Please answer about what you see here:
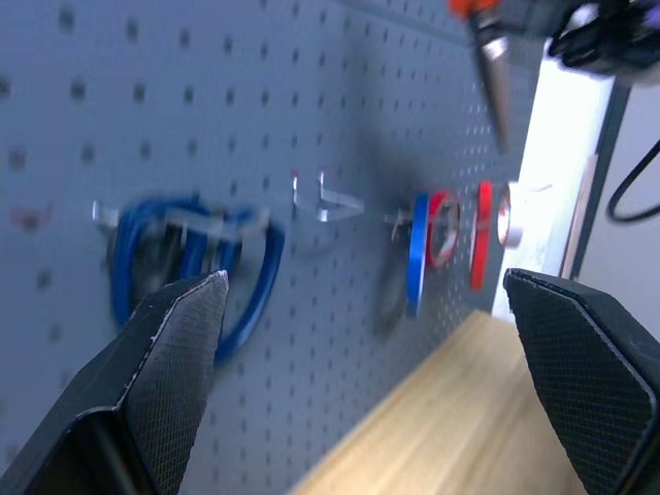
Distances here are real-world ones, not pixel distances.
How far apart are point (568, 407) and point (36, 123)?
0.187m

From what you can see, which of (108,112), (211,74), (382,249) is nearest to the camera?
(108,112)

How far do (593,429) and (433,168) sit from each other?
368 mm

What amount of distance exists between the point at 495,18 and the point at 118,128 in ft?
0.627

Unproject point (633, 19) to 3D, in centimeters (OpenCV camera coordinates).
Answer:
(14.4, -10.8, 18.8)

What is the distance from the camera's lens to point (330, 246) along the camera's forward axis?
1.022ft

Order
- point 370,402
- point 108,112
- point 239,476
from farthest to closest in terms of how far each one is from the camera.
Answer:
point 370,402 > point 239,476 > point 108,112

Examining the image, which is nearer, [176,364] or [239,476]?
[176,364]

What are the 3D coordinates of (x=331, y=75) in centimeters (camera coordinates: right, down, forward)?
(0.2, -11.5, 26.7)

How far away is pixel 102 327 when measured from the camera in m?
0.189

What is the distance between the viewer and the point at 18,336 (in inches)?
6.45

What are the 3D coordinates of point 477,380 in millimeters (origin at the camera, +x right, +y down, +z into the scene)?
(191, 167, 516)

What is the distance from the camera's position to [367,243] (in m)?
0.353

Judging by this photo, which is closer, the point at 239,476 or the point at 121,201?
the point at 121,201

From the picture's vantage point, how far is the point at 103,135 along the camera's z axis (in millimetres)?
168

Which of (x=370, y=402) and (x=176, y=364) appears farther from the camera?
(x=370, y=402)

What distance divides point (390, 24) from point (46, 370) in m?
0.306

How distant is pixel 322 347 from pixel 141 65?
0.799 ft

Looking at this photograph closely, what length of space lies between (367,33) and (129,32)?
17.3cm

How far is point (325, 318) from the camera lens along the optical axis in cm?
33.1

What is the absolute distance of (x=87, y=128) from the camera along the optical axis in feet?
0.534

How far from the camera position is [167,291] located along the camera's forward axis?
0.266 ft

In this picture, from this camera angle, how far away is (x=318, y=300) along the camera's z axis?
12.47 inches
